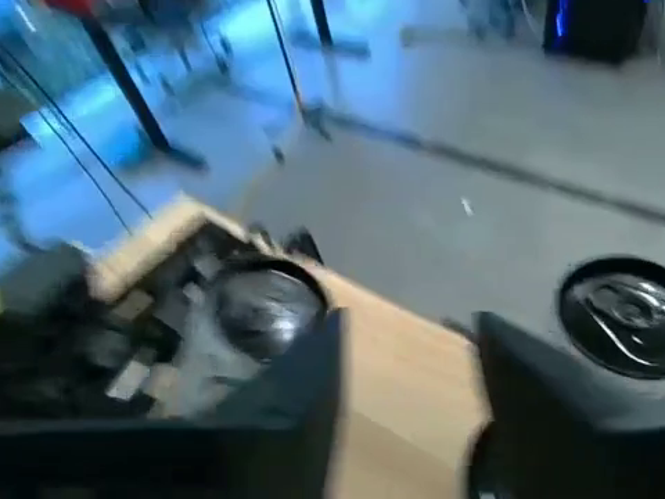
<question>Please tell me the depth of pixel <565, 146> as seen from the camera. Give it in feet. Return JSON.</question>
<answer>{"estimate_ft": 6.3}</answer>
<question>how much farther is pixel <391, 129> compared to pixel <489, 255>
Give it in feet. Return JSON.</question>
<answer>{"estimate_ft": 2.3}</answer>
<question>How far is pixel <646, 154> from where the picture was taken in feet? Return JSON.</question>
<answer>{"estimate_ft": 5.8}</answer>
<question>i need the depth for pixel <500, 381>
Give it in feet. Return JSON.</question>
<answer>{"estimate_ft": 0.3}</answer>
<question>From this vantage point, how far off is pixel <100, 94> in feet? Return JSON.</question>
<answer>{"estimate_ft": 10.1}</answer>
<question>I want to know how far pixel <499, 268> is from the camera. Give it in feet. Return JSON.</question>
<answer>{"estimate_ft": 5.2}</answer>
